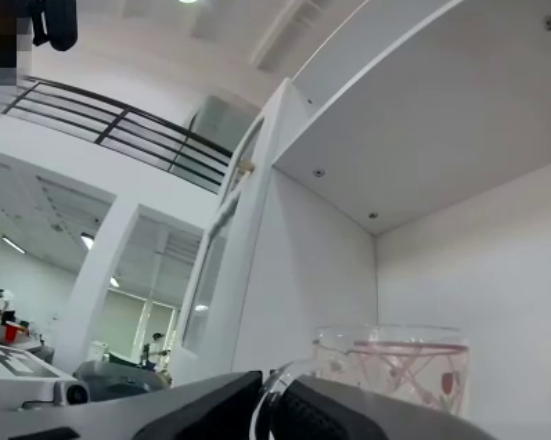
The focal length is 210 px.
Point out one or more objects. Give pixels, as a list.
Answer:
- cup (393,364)

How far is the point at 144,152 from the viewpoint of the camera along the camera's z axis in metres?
2.23

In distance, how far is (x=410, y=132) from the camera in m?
0.22

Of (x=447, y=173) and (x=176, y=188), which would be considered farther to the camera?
(x=176, y=188)

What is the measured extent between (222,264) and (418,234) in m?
0.31

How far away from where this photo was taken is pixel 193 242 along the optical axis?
249.6 cm

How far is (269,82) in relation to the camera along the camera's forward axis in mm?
3670

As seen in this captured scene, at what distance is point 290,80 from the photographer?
48.7 centimetres

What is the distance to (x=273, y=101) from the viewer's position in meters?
0.47

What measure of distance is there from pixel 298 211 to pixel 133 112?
3.08m

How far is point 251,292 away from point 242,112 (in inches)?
158.15

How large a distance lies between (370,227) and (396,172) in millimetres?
130

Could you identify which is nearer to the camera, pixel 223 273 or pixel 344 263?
pixel 223 273

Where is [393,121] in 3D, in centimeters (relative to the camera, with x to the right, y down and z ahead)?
(12.9, -11.4, 21.5)

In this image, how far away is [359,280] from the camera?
0.31 meters

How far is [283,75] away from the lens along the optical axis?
3.62 m

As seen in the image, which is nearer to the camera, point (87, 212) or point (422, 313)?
point (422, 313)

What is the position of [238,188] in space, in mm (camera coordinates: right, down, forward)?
(-60, -52, 348)
